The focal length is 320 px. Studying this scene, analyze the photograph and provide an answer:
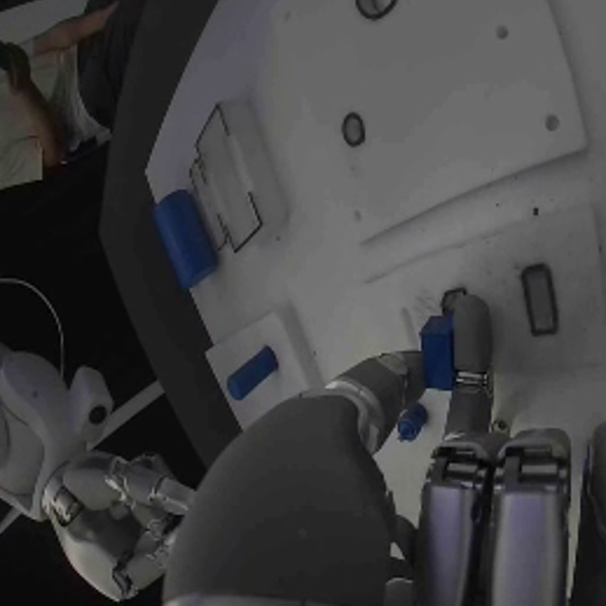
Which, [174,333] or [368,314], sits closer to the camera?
[368,314]

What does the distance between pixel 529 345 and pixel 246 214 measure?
16.5 centimetres

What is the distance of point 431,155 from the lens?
119mm

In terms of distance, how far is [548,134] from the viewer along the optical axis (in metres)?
0.084

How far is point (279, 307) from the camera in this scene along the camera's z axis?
225mm

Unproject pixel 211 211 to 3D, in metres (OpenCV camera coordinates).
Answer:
(-0.070, -0.056, 0.245)

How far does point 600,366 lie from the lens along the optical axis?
9.1cm

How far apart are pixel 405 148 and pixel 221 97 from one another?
0.490 ft

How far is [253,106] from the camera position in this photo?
0.196 metres

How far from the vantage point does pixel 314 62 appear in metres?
0.146

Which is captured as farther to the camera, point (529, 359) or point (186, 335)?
point (186, 335)

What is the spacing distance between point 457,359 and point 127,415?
1.360 metres

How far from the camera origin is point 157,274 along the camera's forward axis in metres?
0.429

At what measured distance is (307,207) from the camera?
7.43 inches

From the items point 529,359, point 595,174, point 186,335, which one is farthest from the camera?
point 186,335

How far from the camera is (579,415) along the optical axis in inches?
4.04

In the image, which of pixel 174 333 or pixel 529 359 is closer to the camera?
pixel 529 359

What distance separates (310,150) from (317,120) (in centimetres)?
2.0

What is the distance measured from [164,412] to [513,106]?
1.579m

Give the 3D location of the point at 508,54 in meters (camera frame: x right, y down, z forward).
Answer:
(0.062, -0.074, 0.086)

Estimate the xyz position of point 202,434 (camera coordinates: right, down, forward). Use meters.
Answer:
(-0.186, 0.174, 0.548)

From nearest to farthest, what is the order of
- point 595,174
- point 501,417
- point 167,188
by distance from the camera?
point 595,174, point 501,417, point 167,188

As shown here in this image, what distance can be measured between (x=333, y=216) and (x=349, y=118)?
4.6 centimetres
